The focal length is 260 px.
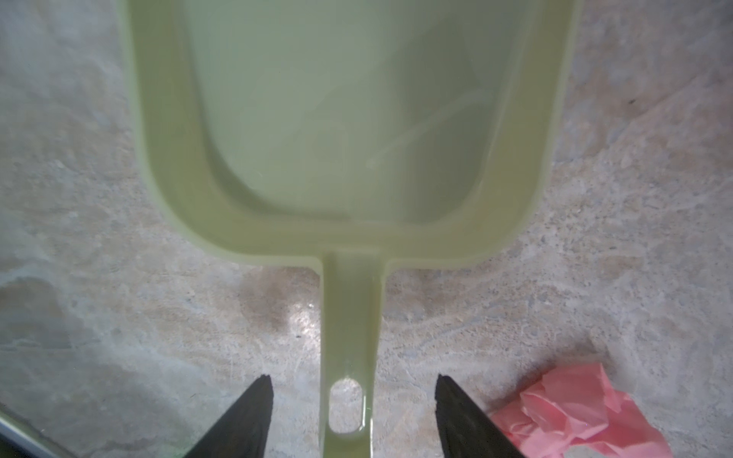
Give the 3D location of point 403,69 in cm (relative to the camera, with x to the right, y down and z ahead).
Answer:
(1.7, -5.7, 8.9)

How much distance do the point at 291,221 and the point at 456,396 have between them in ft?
0.25

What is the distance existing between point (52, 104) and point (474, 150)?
145mm

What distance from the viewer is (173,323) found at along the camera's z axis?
10.8cm

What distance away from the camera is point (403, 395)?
13.2 cm

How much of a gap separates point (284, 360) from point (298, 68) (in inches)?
4.36

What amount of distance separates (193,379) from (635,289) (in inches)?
8.49

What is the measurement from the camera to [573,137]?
0.333 ft

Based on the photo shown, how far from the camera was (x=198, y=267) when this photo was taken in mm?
102

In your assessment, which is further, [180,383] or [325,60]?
[180,383]

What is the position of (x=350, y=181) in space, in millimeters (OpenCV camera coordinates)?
(-1, -22, 97)

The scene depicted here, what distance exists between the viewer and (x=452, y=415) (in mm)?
77

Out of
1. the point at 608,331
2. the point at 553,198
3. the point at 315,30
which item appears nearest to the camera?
the point at 315,30

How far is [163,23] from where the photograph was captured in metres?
0.08

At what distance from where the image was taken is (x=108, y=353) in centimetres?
11.0

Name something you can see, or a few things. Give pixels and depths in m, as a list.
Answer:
- green dustpan (348, 118): 0.091 m

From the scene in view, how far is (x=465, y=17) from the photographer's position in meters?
0.09
